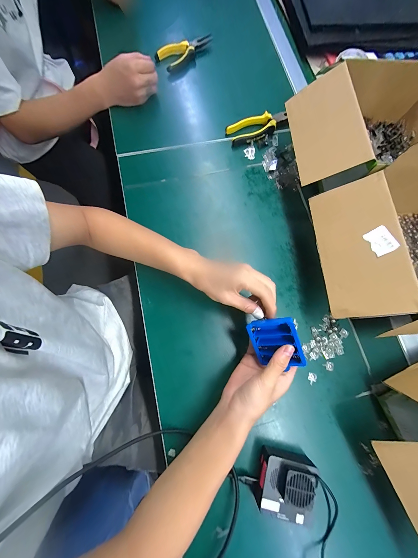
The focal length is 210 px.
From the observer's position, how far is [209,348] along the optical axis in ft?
1.22

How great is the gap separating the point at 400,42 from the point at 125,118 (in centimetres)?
73.6

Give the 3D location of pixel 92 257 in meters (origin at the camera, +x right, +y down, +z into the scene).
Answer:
(-0.523, -0.095, 0.956)

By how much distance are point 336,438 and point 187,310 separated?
324 mm

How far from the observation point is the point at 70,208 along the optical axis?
0.34 metres

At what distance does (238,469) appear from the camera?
0.34 meters

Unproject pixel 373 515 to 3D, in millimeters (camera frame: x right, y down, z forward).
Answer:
(253, 363, 327)

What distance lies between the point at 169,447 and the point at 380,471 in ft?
1.08

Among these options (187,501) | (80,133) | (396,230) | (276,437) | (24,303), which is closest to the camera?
(24,303)

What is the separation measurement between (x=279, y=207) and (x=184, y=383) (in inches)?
15.27

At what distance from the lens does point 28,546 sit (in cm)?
22.5

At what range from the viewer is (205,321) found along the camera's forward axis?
37.6 centimetres

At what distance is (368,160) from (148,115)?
0.49 metres

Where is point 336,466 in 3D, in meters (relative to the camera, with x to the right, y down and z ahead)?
(0.207, 0.303, 0.346)

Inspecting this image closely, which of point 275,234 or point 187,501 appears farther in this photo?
point 275,234

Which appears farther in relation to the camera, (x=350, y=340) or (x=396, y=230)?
(x=350, y=340)

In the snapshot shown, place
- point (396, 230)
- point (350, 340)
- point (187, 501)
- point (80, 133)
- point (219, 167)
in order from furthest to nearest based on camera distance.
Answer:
1. point (80, 133)
2. point (219, 167)
3. point (350, 340)
4. point (396, 230)
5. point (187, 501)

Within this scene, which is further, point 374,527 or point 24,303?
point 374,527

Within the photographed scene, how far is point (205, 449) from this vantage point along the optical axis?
0.928 feet

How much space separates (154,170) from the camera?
0.45 meters

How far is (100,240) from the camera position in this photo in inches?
13.91

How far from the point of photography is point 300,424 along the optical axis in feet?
1.16

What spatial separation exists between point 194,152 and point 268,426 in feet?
1.76
